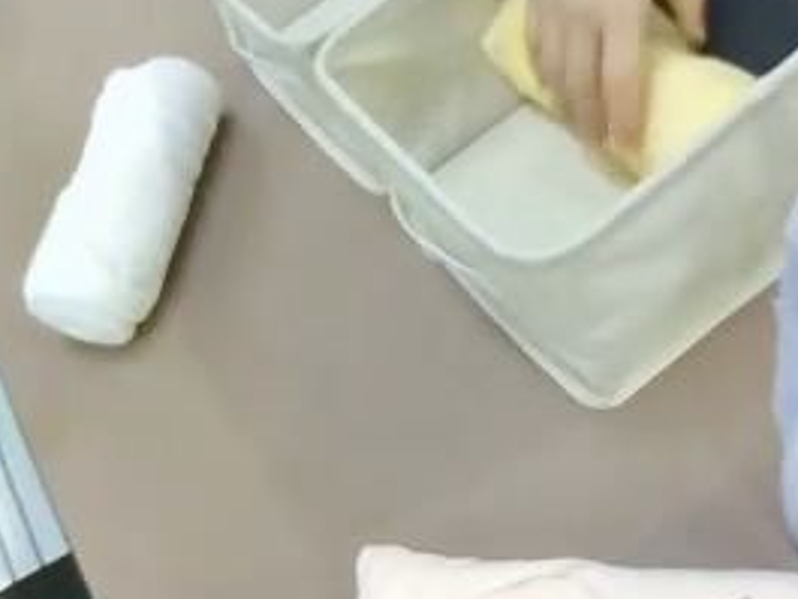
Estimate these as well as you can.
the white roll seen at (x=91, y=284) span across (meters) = 0.084
